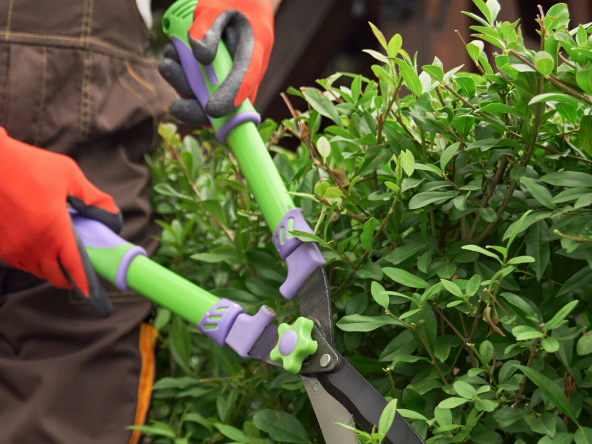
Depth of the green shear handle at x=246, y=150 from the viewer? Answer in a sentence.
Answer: I'd say 1100 mm.
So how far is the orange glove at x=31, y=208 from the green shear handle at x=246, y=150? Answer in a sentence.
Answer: I'd say 206 mm.
